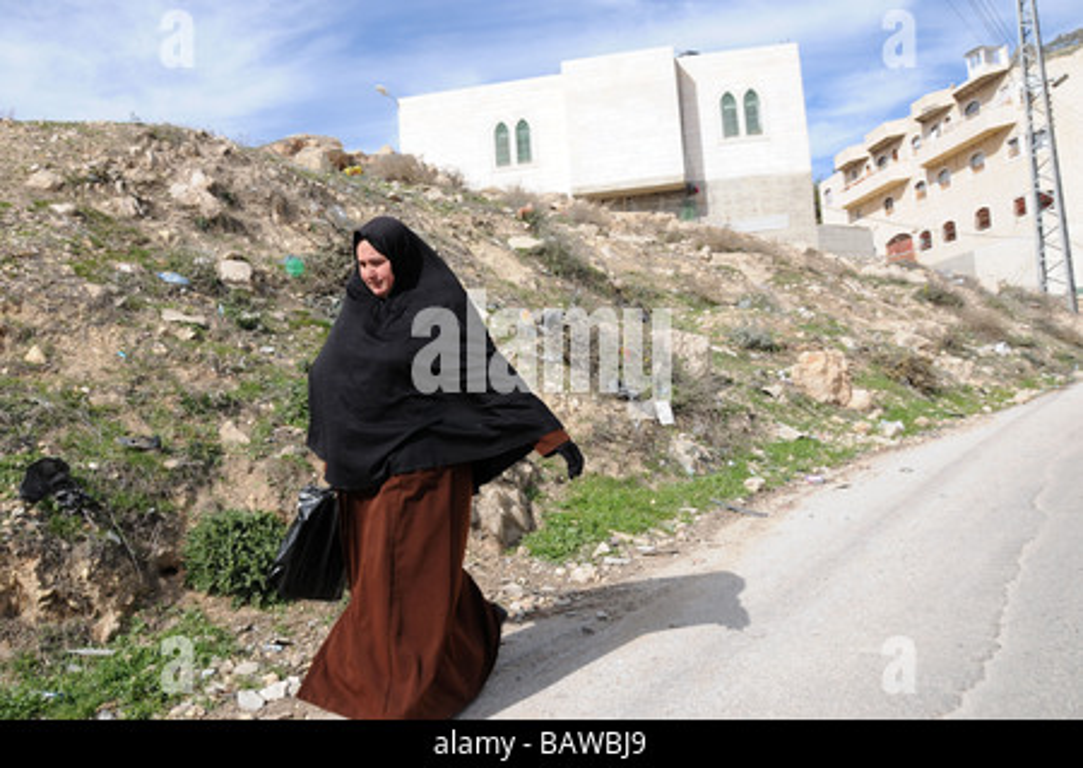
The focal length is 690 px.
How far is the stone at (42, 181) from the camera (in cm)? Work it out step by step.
Endpoints: (27, 177), (65, 182)
Real size: about 37.0 cm
Size in the image = sqrt((65 - 27)^2 + (182 - 177)^2) = 38 px
Depth = focal length * real size / size in the image = 690 * 37.0 / 38 = 671.8 cm
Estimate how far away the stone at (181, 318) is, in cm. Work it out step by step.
Endpoints: (161, 315), (206, 320)
Real size: about 37.7 cm
Size in the image = sqrt((206 - 161)^2 + (320 - 315)^2) = 45 px
Depth = focal length * real size / size in the image = 690 * 37.7 / 45 = 578.1 cm
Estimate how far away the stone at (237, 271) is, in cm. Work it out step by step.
Endpoints: (216, 271), (253, 271)
Real size: about 36.0 cm
Size in the image = 253 - 216 = 37 px
Depth = focal length * real size / size in the image = 690 * 36.0 / 37 = 671.4 cm
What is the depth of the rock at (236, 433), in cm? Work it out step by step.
Endpoints: (220, 439), (250, 439)
Real size: about 20.5 cm
Size in the image = 250 - 220 = 30 px
Depth = focal length * real size / size in the image = 690 * 20.5 / 30 = 471.5 cm
